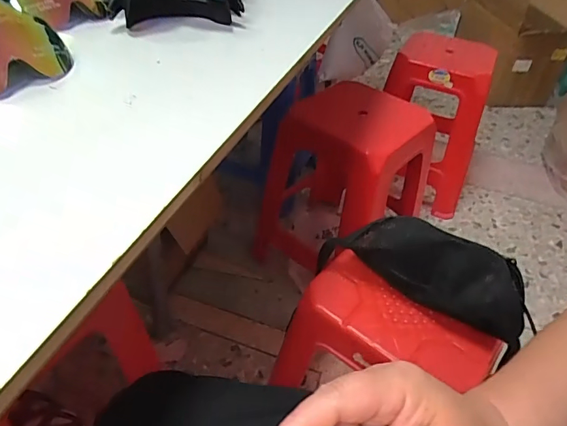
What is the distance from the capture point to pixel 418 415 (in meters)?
0.234

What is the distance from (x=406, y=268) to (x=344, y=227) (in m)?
0.557

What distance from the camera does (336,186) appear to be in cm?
146.0

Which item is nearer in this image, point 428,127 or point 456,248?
point 456,248

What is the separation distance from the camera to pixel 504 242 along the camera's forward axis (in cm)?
143.7

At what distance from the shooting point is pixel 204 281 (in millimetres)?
1218

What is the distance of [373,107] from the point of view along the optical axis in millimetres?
1041

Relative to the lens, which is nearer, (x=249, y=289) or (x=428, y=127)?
(x=428, y=127)

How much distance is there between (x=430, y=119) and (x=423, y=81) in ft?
1.139

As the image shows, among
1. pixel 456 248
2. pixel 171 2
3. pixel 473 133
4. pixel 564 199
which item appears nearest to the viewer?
pixel 171 2

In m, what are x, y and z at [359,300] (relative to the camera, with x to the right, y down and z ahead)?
(0.111, 0.128, 0.669)

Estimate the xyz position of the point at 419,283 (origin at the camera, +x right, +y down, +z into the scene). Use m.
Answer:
(0.190, 0.098, 0.639)

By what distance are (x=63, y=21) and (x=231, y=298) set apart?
810mm

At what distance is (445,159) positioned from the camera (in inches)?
54.70

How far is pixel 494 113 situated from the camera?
80.14 inches

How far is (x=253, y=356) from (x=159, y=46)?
0.754 m

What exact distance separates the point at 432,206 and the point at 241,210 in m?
0.611

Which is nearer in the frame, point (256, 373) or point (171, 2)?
point (171, 2)

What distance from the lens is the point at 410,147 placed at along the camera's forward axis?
3.271 feet

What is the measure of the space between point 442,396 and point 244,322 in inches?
36.88

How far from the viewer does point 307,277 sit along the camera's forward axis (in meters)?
1.179

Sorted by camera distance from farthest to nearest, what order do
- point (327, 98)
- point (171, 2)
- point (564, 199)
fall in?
point (564, 199) > point (327, 98) > point (171, 2)

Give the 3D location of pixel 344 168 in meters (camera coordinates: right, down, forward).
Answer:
(0.174, -0.126, 1.305)
